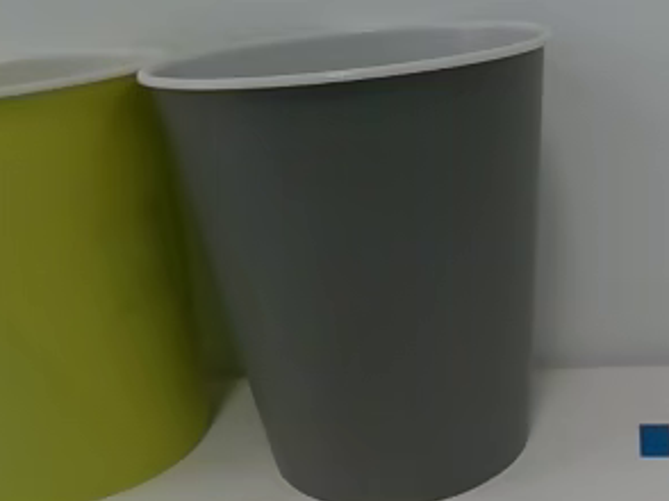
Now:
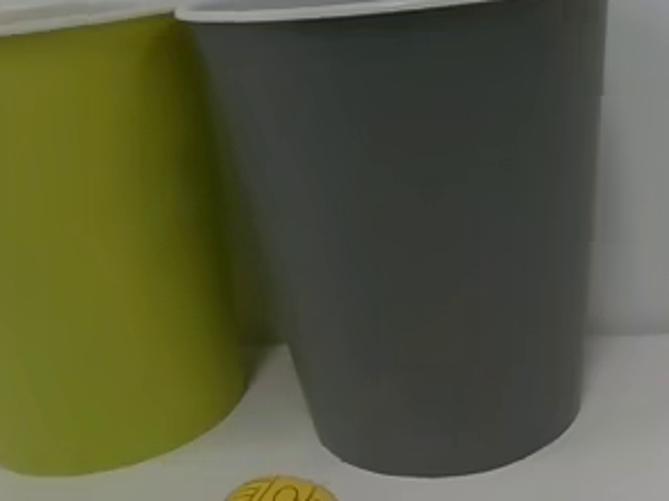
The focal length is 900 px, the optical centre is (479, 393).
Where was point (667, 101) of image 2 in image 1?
[608, 149]
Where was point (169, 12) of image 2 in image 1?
[132, 73]
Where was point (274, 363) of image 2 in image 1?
[236, 397]
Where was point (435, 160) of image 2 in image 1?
[381, 215]
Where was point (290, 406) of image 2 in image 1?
[251, 440]
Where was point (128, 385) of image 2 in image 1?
[94, 423]
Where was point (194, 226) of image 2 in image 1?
[158, 271]
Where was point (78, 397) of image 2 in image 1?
[46, 435]
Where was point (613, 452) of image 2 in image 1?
[557, 482]
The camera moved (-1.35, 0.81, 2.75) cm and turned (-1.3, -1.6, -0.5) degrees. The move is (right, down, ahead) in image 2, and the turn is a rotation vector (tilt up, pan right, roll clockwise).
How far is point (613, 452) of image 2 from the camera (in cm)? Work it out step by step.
Same point in image 1: (557, 482)
Lens distortion: small
Without the rotation = (557, 482) rotated by (1.3, 1.6, 0.5) degrees = (582, 462)
Parallax in x = 582 - 613 = -31 px
Pixels from centre = 582 - 479 = 103 px
Depth = (focal length × move right - pixels from centre × move ahead) / parallax = (900 × (-1.35) - 103 × 2.75) / (-31) = (-1215 - 283.25) / (-31) = -1498.25 / (-31) = 48.3 cm
